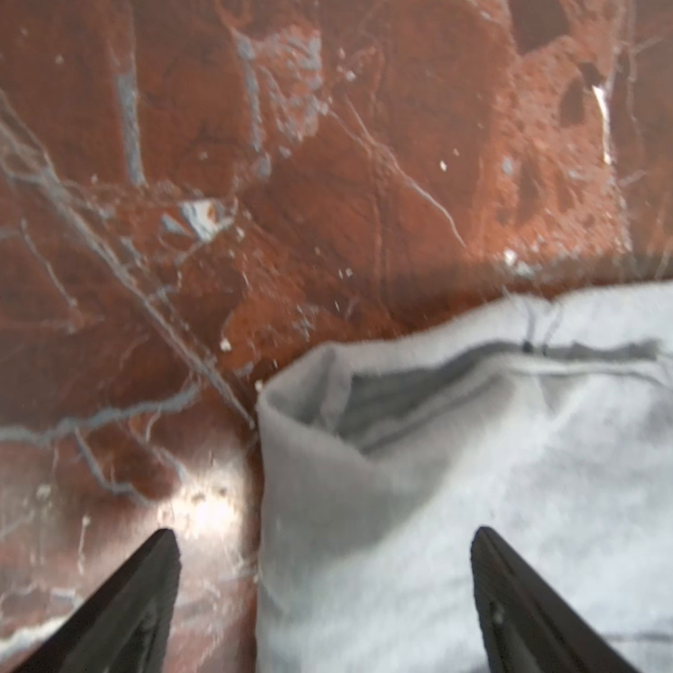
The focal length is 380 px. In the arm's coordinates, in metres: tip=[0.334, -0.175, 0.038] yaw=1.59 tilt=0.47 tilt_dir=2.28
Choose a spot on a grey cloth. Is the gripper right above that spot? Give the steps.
Grey cloth: at (639, 426)
Going straight down, the gripper lands at: (285, 485)
Offset right in the picture ≈ 0.140 m
Offset up in the picture ≈ 0.006 m
Picture right, in the arm's axes = (cos(yaw), sin(yaw)) = (cos(1.59), sin(1.59)) = (-0.019, 1.000)
Picture up, in the arm's axes = (-sin(yaw), cos(yaw)) = (-1.000, -0.019)
Move = offset right × picture right + offset up × picture up = 0.140 × (-0.019, 1.000) + 0.006 × (-1.000, -0.019) = (-0.009, 0.140) m
Target = tip + move = (0.334, -0.175) + (-0.009, 0.140) = (0.325, -0.035) m
Length of the move = √((-0.009)² + 0.140²) = 0.140 m
Lined up (within 0.02 m)? 0.140 ≥ 0.02, so no
